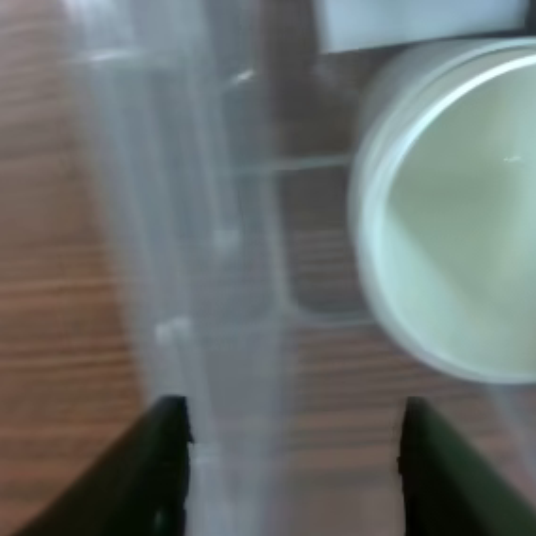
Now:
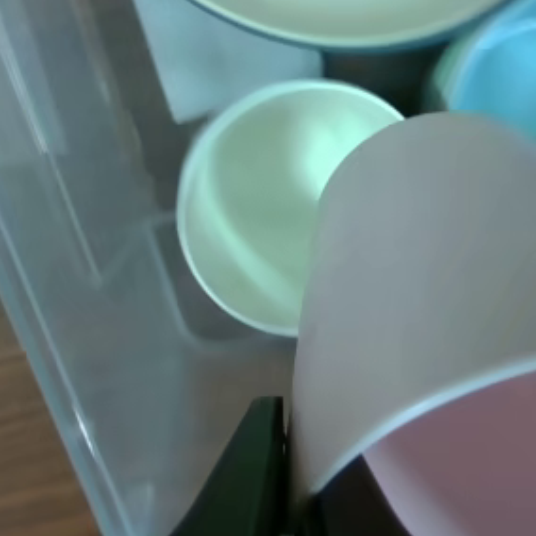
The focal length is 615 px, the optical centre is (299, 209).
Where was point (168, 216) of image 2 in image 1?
[299, 163]
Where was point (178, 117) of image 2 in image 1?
[335, 44]
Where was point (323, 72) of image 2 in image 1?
[527, 17]
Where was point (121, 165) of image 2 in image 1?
[253, 91]
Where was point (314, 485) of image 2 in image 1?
on the gripper
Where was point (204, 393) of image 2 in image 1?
[294, 366]
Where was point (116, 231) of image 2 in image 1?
[231, 168]
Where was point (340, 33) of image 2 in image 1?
out of view
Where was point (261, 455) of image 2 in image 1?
on the gripper
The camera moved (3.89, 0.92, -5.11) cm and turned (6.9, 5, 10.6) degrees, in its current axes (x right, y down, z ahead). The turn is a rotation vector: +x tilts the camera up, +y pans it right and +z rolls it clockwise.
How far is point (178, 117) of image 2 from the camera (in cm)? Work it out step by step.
Same point in image 1: (335, 44)
Lens distortion: small
Without the rotation = (335, 44) rotated by (-6.9, -5, -10.6) degrees = (258, 122)
Shift in x = 258 - 178 = 80 px
Pixels from centre = 258 - 299 = -41 px
Depth = (focal length × move right - pixels from centre × move ahead) / shift = (615 × 3.89 - (-41) × (-5.11)) / 80 = (2392.35 - 209.51) / 80 = 2182.84 / 80 = 27.3 cm
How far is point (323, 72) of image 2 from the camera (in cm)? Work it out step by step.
Same point in image 1: (527, 17)
Lens distortion: small
Without the rotation = (527, 17) rotated by (-6.9, -5, -10.6) degrees = (432, 68)
Shift in x = 432 - 323 = 109 px
Pixels from centre = 432 - 299 = 133 px
Depth = (focal length × move right - pixels from centre × move ahead) / shift = (615 × 3.89 - 133 × (-5.11)) / 109 = (2392.35 - (-679.63)) / 109 = 3071.98 / 109 = 28.2 cm
